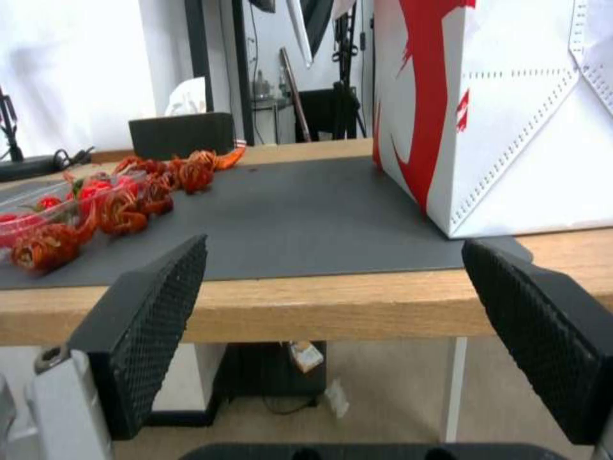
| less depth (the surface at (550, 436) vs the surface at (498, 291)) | the surface at (498, 291) |
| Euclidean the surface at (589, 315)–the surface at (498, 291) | 0.03 m |
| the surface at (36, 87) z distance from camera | 0.83 m |
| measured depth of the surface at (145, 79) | 0.80 m |
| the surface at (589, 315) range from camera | 0.08 m |
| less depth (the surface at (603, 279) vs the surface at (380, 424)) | the surface at (603, 279) |
